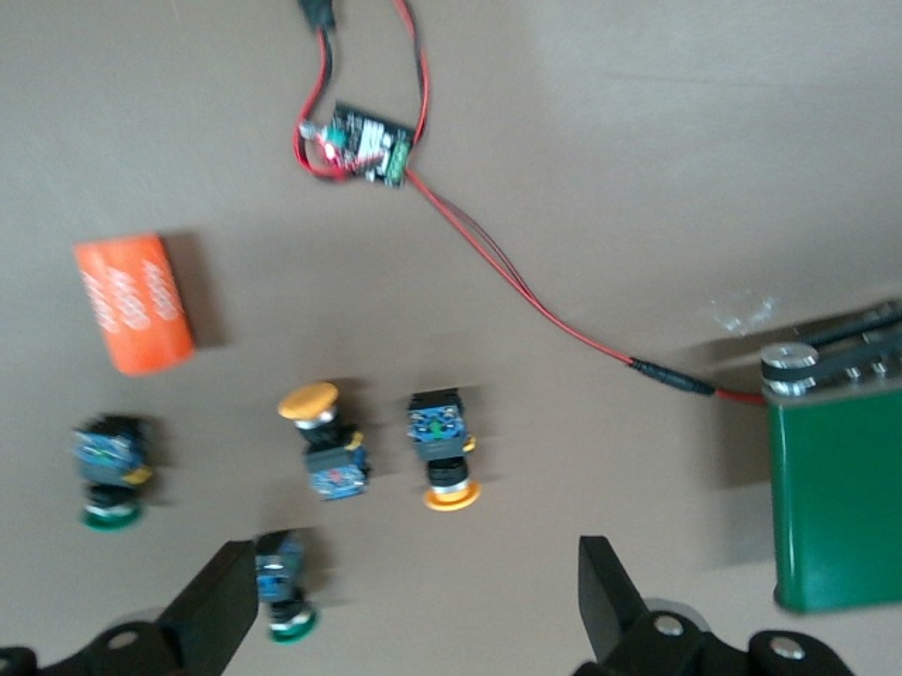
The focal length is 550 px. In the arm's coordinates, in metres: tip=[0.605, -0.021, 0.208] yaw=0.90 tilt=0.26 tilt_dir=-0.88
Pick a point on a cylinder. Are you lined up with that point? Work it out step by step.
Cylinder: pixel (136, 303)
Where the gripper would land: (457, 329)
Gap right in the picture ≈ -0.192 m
Gap up in the picture ≈ 0.031 m
Picture right, in the arm's axes = (cos(yaw), sin(yaw)) = (cos(0.90), sin(0.90)) = (0.622, 0.783)
Picture up, in the arm's axes = (-sin(yaw), cos(yaw)) = (-0.783, 0.622)
Move = gap right · picture right + gap up · picture up = -0.192 · (0.622, 0.783) + 0.031 · (-0.783, 0.622) = (-0.144, -0.131) m
New position = tip + move = (0.605, -0.021) + (-0.144, -0.131) = (0.461, -0.152) m
Length of the move = √((-0.144)² + (-0.131)²) = 0.195 m
Lined up (within 0.02 m)? 0.195 ≥ 0.02, so no
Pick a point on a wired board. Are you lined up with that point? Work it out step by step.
Wired board: pixel (364, 140)
Where the gripper would land: (457, 329)
Gap right in the picture ≈ -0.052 m
Gap up in the picture ≈ 0.120 m
Picture right, in the arm's axes = (cos(yaw), sin(yaw)) = (cos(0.90), sin(0.90)) = (0.622, 0.783)
Picture up, in the arm's axes = (-sin(yaw), cos(yaw)) = (-0.783, 0.622)
Move = gap right · picture right + gap up · picture up = -0.052 · (0.622, 0.783) + 0.120 · (-0.783, 0.622) = (-0.126, 0.034) m
New position = tip + move = (0.605, -0.021) + (-0.126, 0.034) = (0.479, 0.013) m
Length of the move = √((-0.126)² + 0.034²) = 0.131 m
Lined up (within 0.02 m)? 0.131 ≥ 0.02, so no
